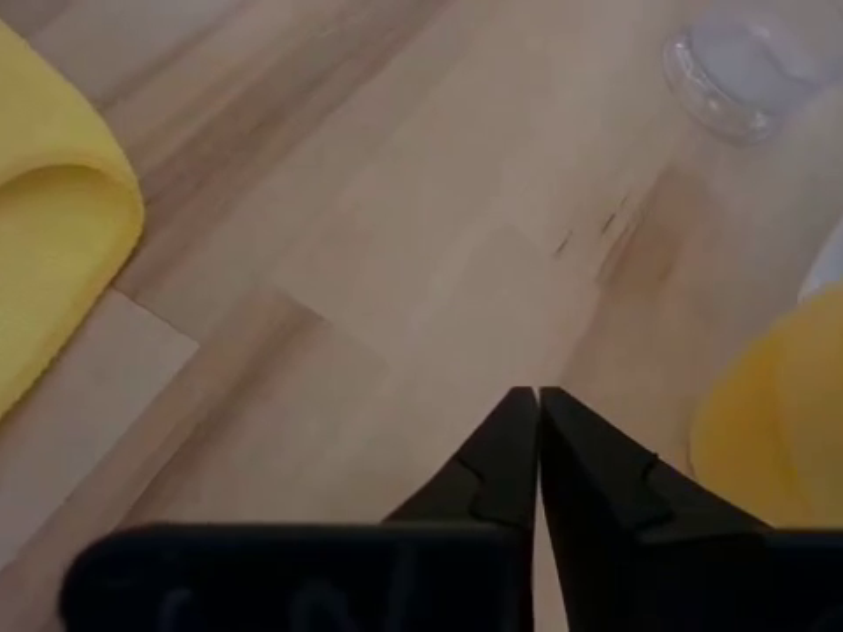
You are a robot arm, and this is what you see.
Is the robot's gripper left of the yellow cloth @ (34, 199) in this frame? Reply YES or NO. NO
Hey, if I nudge the gripper 0.024 m forward, are the fingertips going to end up past the yellow cloth @ (34, 199)? Reply YES or NO. NO
